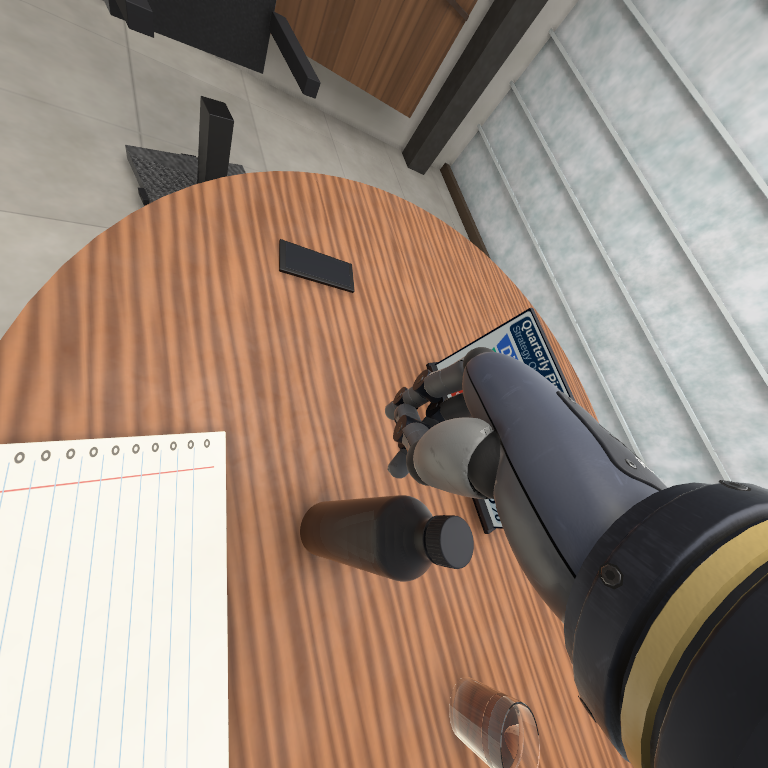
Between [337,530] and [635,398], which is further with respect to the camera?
[635,398]

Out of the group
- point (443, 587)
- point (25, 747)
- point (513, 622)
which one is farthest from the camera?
point (513, 622)

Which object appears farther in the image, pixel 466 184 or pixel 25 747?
pixel 466 184

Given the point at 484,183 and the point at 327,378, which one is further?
the point at 484,183

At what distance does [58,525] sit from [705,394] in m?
2.580

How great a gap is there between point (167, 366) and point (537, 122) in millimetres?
3075

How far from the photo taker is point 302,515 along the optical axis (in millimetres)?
398

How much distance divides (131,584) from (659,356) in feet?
8.108

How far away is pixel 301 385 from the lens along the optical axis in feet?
1.523

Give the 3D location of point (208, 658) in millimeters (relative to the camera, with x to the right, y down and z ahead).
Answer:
(-179, 280, 294)

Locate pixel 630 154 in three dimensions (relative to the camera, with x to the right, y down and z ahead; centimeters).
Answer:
(155.2, -144.5, 181.6)

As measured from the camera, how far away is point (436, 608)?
0.456m

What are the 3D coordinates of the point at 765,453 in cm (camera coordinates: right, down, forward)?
(201.3, 36.7, 152.1)

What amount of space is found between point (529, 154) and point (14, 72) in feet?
9.460

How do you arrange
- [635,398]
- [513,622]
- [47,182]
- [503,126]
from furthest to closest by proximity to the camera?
1. [503,126]
2. [635,398]
3. [47,182]
4. [513,622]

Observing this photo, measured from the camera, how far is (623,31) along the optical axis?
70.19 inches

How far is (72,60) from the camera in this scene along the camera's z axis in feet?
4.017

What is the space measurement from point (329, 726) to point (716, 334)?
94.69 inches

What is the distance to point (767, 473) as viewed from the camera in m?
1.523

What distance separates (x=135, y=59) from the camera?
1.396 metres

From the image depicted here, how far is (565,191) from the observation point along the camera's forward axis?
2.115m

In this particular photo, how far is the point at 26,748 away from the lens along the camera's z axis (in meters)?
0.224

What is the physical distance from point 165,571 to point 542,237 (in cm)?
280.7
